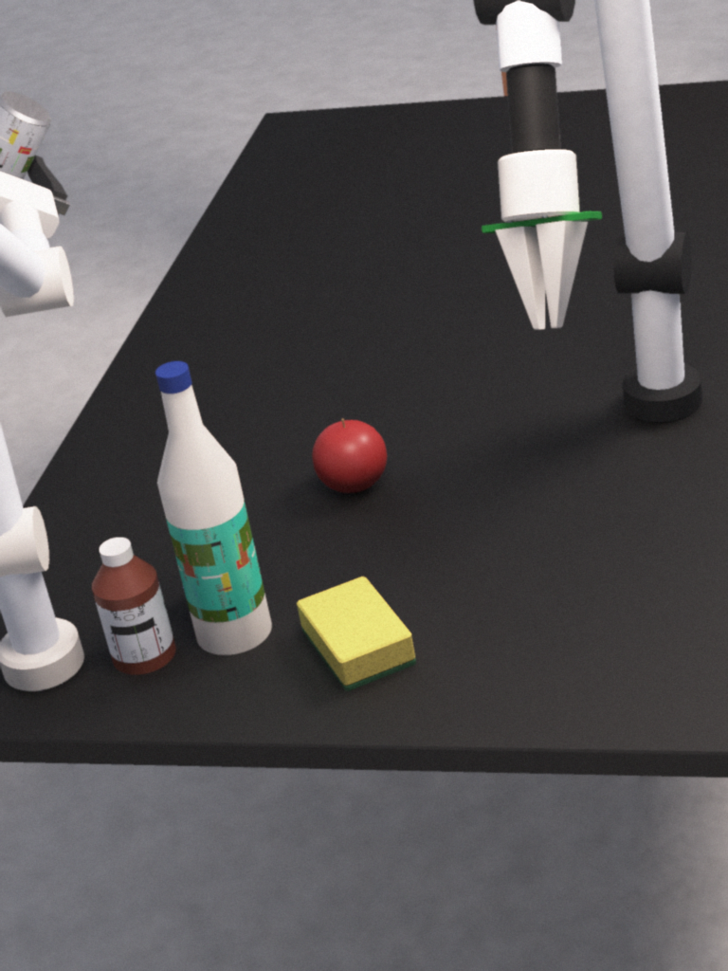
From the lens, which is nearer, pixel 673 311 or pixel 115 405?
pixel 673 311

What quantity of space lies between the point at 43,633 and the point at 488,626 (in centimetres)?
43.2

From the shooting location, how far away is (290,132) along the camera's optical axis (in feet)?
9.557

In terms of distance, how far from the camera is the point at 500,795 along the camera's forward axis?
2.544 m

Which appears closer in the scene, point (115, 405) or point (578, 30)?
point (115, 405)

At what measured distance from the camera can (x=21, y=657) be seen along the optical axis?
1.751 metres

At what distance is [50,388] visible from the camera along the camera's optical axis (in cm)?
378.9

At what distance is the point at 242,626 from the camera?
174.8cm

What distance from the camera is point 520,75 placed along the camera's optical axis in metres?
1.474

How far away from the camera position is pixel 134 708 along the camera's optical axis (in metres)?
1.714

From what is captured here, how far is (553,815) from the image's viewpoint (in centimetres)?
249.3

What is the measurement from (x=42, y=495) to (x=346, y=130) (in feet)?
3.462

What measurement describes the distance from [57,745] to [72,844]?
0.948m

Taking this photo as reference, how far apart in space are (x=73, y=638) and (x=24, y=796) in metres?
1.007

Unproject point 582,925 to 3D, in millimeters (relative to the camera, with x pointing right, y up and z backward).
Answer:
(282, -568, -2317)

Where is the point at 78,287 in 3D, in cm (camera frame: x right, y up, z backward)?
(-66.6, 46.1, -419.1)

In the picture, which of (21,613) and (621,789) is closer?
(21,613)
